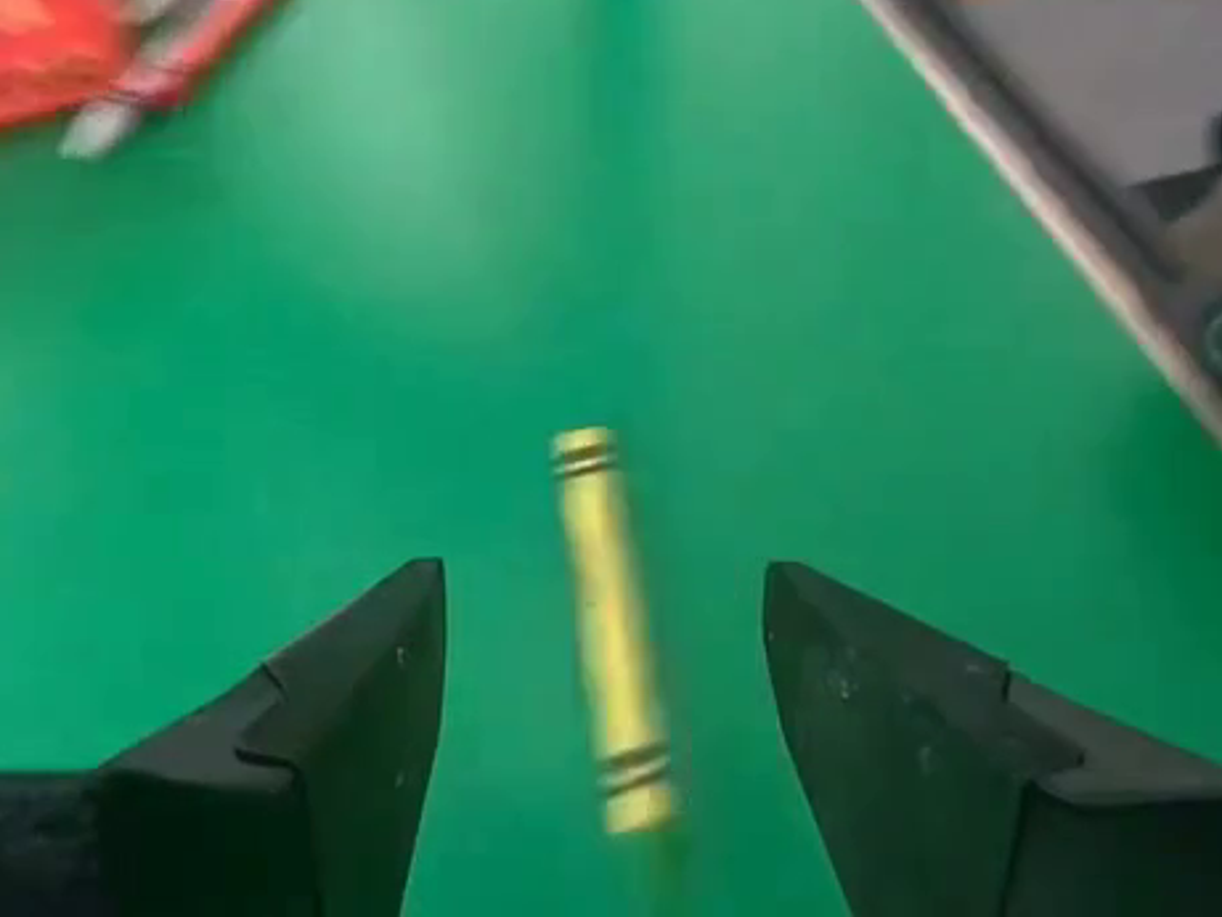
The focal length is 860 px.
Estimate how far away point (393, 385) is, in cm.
19.7
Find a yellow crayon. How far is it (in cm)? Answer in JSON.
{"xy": [608, 624], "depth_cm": 15.8}
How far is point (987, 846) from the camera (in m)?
0.063
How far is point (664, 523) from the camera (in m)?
0.174
